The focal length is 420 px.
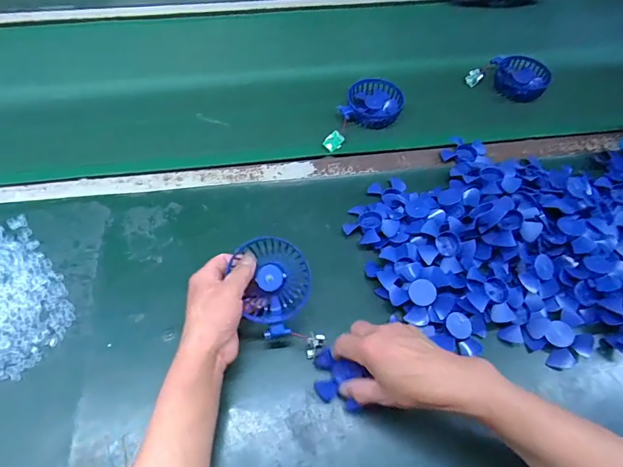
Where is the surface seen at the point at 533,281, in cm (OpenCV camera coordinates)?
(26.9, 5.8, 50.8)

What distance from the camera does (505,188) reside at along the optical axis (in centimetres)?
56.1

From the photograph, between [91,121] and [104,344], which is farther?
[91,121]

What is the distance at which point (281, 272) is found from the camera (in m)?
0.47

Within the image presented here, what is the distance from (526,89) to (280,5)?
0.50 meters

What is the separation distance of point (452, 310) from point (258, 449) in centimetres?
26.2

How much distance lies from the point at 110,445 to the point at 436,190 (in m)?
0.49

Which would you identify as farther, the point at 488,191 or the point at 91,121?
the point at 91,121

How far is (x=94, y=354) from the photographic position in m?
0.46

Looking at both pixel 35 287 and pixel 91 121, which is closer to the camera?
pixel 35 287

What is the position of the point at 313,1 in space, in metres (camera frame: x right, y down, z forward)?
(0.004, -0.478, 0.863)

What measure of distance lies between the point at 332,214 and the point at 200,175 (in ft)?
0.66

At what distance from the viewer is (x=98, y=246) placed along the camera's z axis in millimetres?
533

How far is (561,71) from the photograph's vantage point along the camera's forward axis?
103.8 cm

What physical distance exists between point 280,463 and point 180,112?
2.433 feet

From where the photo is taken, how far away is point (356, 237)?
55.6 cm

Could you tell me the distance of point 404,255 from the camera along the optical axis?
1.727 feet

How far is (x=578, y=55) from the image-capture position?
0.97 m

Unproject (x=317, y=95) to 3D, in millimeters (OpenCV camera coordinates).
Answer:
(10, -218, 665)

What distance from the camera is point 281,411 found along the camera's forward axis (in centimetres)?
44.1

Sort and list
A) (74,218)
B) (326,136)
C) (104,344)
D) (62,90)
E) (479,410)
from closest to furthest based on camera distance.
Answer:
(479,410)
(104,344)
(74,218)
(326,136)
(62,90)

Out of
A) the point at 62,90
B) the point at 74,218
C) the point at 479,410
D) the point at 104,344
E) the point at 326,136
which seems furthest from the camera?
the point at 62,90

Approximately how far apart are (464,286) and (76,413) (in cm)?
44.9
